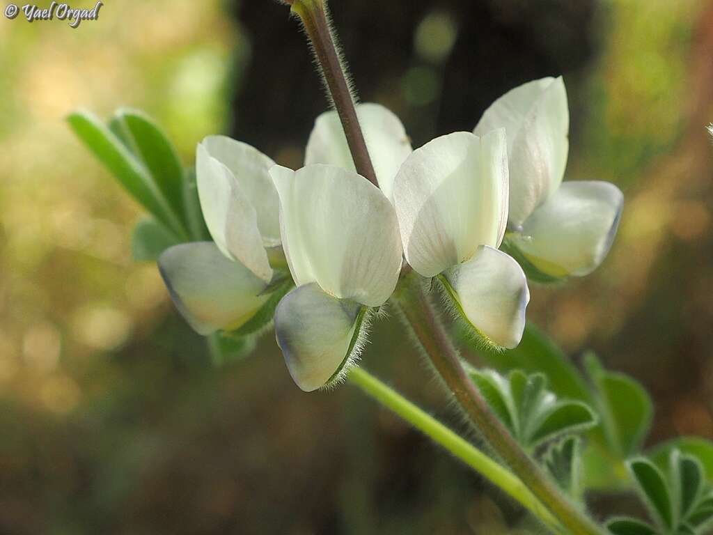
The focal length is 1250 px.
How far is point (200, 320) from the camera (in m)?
0.096
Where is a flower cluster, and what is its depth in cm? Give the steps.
Pixel: (390, 228)
Opposite edges: (162, 274), (612, 184)
Apparent size = sqrt((612 - 162)^2 + (274 - 184)^2) = 459 px
Physical size: about 3.3 cm
Distance from the camera = focal length * physical size / apparent size = 1250 * 3.3 / 459 = 9.0 cm
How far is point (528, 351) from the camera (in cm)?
12.0
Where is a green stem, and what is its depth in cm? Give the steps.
Pixel: (452, 443)
Opposite edges: (352, 370), (559, 530)
Apparent size = sqrt((559 - 352)^2 + (530 - 370)^2) = 262 px
Physical size: about 2.1 cm
Distance from the camera = focal length * physical size / apparent size = 1250 * 2.1 / 262 = 10.0 cm
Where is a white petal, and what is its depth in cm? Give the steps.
Pixel: (532, 141)
Opposite edges: (519, 225), (535, 81)
Apparent size = sqrt((535 - 519)^2 + (225 - 81)^2) = 145 px
Physical size: about 1.1 cm
Distance from the camera = focal length * physical size / apparent size = 1250 * 1.1 / 145 = 9.5 cm
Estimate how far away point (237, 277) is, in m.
0.097
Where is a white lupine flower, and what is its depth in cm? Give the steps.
Pixel: (332, 267)
Opposite edges: (319, 386), (340, 168)
Apparent size = sqrt((340 - 319)^2 + (386 - 168)^2) = 219 px
Physical size: about 1.5 cm
Distance from the camera = focal length * physical size / apparent size = 1250 * 1.5 / 219 = 8.6 cm
